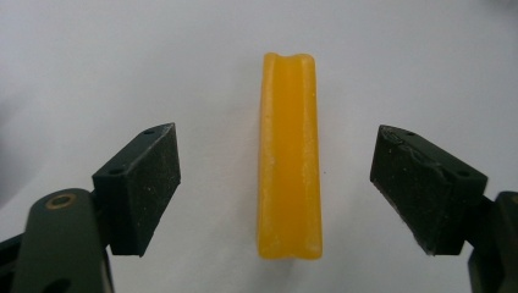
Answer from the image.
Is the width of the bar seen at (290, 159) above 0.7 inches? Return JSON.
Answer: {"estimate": true}
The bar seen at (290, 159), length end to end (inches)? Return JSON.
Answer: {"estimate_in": 4.1}
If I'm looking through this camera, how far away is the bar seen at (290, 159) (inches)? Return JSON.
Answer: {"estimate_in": 5.1}
